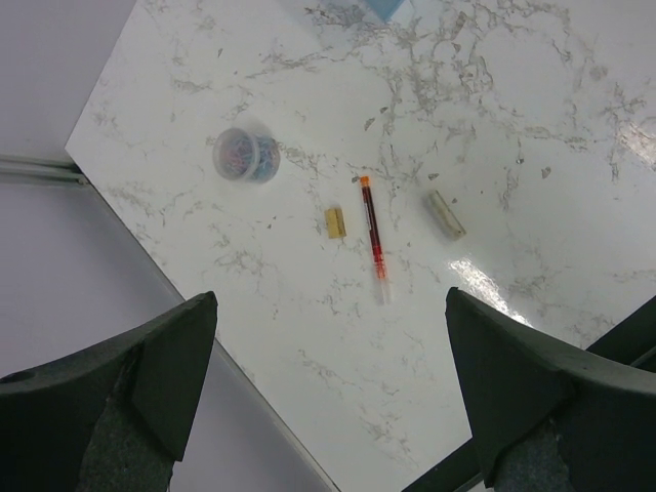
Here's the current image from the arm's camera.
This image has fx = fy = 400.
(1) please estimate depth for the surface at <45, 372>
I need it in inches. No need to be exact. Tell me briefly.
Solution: The surface at <45, 372> is at a depth of 3 inches.
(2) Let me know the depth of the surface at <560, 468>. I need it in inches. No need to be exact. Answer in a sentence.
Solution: The range from the camera to the surface at <560, 468> is 3 inches.
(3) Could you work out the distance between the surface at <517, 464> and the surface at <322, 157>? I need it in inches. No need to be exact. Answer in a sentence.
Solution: The surface at <322, 157> lies at a distance from the surface at <517, 464> of about 16 inches.
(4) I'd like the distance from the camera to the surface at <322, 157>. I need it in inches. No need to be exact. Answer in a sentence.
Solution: The photo places the surface at <322, 157> at a depth of 18 inches.
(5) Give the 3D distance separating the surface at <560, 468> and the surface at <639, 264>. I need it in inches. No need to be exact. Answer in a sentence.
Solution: Going straight from the surface at <560, 468> to the surface at <639, 264> covers 14 inches.
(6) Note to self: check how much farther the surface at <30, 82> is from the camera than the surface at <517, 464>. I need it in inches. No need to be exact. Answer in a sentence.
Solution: The surface at <30, 82> is more remote from the camera than the surface at <517, 464> by 18 inches.
